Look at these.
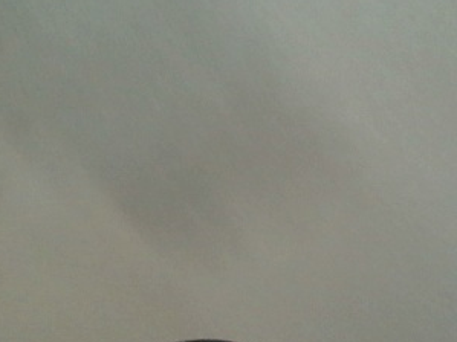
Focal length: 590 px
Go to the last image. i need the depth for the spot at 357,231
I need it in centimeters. 23.6
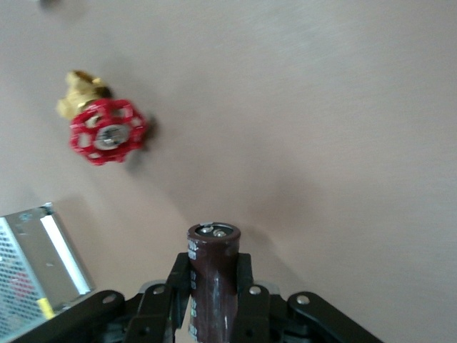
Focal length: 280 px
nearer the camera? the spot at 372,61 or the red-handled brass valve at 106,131 spot at 372,61
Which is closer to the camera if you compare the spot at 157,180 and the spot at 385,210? spot at 385,210
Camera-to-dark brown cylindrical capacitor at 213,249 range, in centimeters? 14.2
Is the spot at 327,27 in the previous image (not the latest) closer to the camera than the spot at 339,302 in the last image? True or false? False.
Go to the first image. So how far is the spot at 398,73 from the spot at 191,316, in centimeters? 13.5
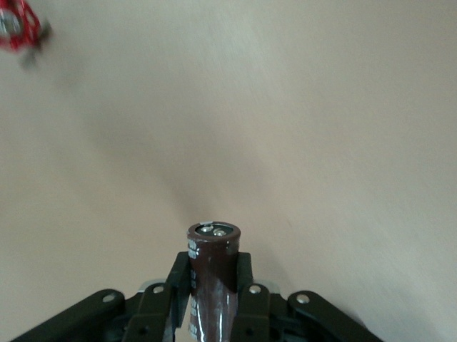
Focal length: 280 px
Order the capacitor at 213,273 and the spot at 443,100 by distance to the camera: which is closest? capacitor at 213,273
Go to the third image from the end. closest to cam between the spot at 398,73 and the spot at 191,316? spot at 398,73
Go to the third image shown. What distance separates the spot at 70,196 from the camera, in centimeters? 27.8
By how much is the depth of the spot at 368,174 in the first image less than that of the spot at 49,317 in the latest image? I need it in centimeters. 6.2
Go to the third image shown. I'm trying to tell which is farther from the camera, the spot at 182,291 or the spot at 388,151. spot at 388,151
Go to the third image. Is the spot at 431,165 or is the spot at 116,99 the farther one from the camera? spot at 116,99
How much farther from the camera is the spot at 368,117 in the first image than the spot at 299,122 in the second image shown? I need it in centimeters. 6.2
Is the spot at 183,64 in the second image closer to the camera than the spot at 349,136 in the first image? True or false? True.
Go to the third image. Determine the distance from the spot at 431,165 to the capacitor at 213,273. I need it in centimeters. 18.9
